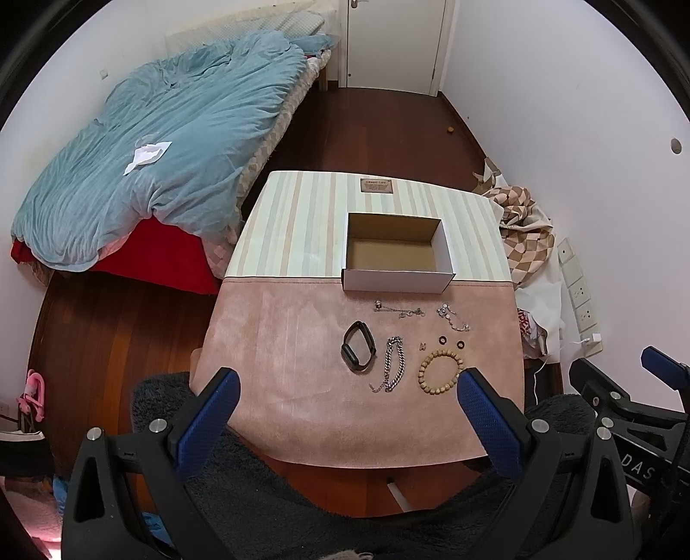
Operator: Depth estimate for the point at (x=303, y=123), please. Report lengths in cm. Reply in plain English.
Robot: The depth at the point at (x=303, y=123) is 154.0 centimeters.
Operator: Is the point at (x=250, y=196) at less than 100 centimeters from the camera? Return a boolean.
Robot: true
Operator: Which one's nearer, the point at (x=468, y=188) or the point at (x=375, y=183)? Reply in plain English.
Robot: Of the point at (x=468, y=188) and the point at (x=375, y=183), the one in front from the camera's view is the point at (x=375, y=183).
Operator: how far is it the point at (x=375, y=183) to the point at (x=552, y=247)
Report lengths in cm. Reply in plain English.
Robot: In the real scene, the point at (x=375, y=183) and the point at (x=552, y=247) are separated by 69.2 centimeters, point to point.
Operator: Compute the depth of the point at (x=192, y=367) in camera coordinates. Report lengths in cm. Reply in plain English.
Robot: The point at (x=192, y=367) has a depth from the camera of 42.2 centimeters.
Operator: what is distance between the point at (x=250, y=196) and the point at (x=303, y=123)
Report lengths in cm. Reply in plain English.
Robot: The distance from the point at (x=250, y=196) to the point at (x=303, y=123) is 112.1 centimeters.
